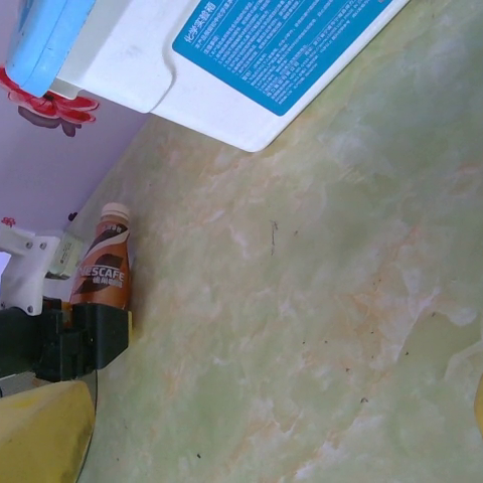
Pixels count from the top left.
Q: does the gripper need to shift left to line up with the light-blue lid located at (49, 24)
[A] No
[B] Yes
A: B
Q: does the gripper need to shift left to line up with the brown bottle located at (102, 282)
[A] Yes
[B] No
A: A
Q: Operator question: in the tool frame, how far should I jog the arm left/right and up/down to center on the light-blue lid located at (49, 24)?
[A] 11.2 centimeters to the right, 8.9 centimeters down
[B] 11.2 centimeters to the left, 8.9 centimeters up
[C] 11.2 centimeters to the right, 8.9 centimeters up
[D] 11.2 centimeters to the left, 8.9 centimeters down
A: B
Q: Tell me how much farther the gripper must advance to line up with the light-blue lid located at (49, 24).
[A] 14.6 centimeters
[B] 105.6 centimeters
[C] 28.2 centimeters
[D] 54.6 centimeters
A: A
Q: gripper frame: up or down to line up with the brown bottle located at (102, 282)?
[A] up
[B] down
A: B
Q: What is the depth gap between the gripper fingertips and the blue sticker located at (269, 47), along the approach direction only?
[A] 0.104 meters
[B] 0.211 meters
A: B
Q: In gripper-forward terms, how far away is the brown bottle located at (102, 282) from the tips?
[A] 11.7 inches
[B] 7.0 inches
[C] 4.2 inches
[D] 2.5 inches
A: A
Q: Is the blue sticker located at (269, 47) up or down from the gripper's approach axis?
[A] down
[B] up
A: B
